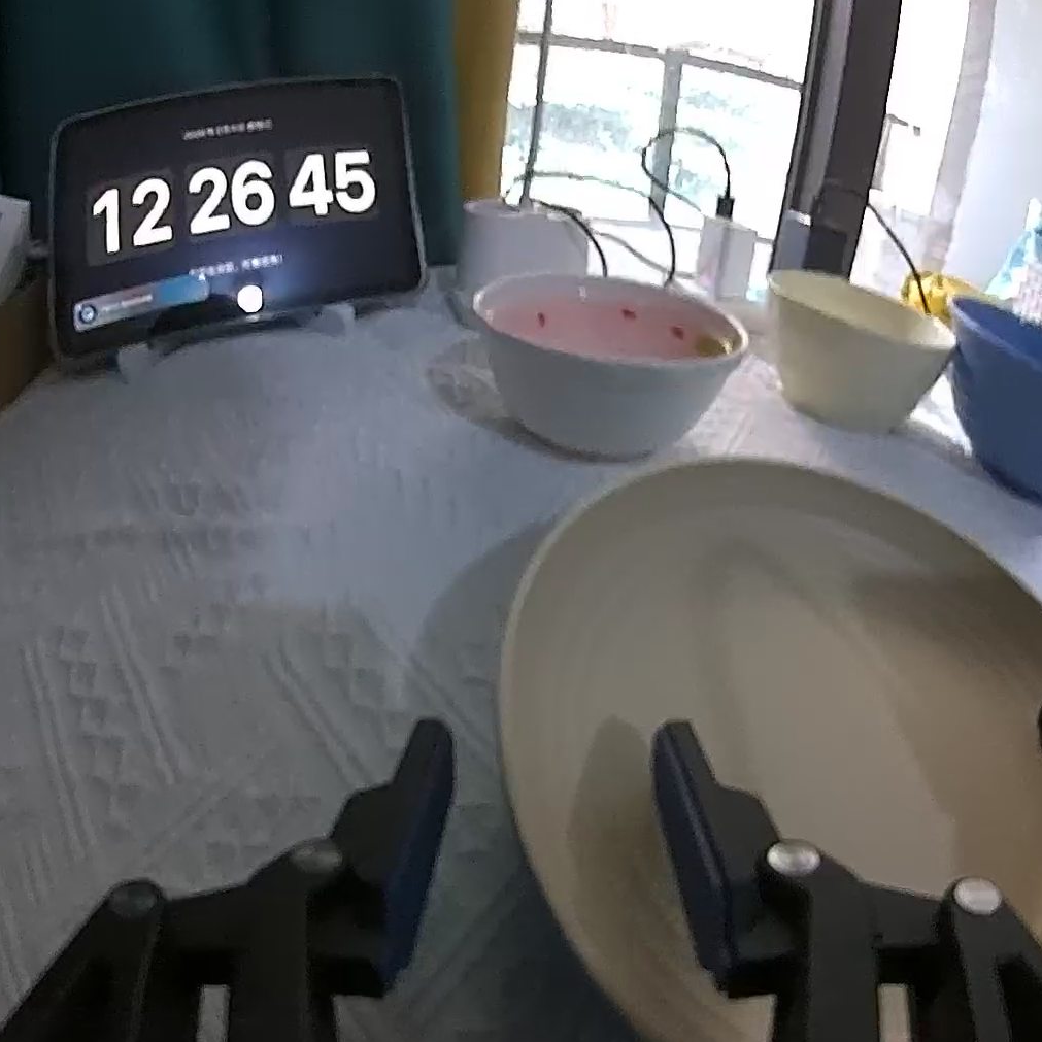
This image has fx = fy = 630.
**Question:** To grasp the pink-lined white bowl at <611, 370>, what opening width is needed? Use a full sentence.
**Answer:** From the image, the width of the pink-lined white bowl at <611, 370> is estimated at 0.093 meters.

